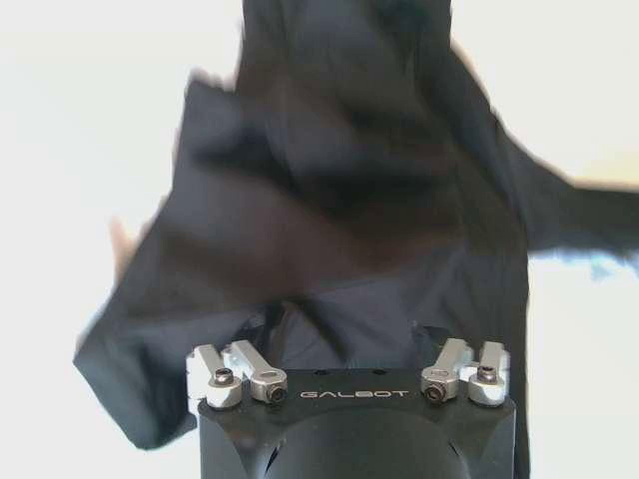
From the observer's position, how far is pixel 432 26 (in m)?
0.498

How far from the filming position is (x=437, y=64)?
488 millimetres

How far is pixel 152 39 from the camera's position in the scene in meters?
0.347

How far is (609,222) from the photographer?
526 mm

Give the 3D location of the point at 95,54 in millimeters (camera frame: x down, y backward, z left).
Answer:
(-161, -329, 191)

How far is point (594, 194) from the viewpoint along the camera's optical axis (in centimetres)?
54.7

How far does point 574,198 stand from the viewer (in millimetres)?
537

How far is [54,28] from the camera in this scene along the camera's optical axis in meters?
0.325

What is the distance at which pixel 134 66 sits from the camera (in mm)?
336

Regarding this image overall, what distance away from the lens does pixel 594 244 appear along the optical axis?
52.2 cm
